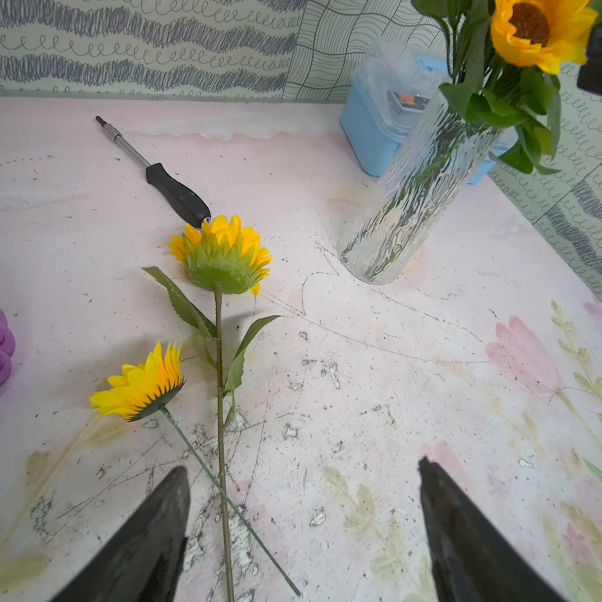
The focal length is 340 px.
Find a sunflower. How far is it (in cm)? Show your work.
Position in the image: (538, 30)
Edge pixels: (491, 37), (588, 37)
Size in the image = 588 - 491 = 97 px
Physical size ≈ 5.8 cm
Depth = focal length · physical size / size in the image = 340 · 5.8 / 97 = 20.3 cm
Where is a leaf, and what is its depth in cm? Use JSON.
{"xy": [234, 379], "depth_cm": 28.4}
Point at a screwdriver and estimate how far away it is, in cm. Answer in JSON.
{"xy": [183, 199], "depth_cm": 35.4}
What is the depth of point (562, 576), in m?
0.299
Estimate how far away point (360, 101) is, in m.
0.512
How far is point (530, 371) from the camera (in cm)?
41.8
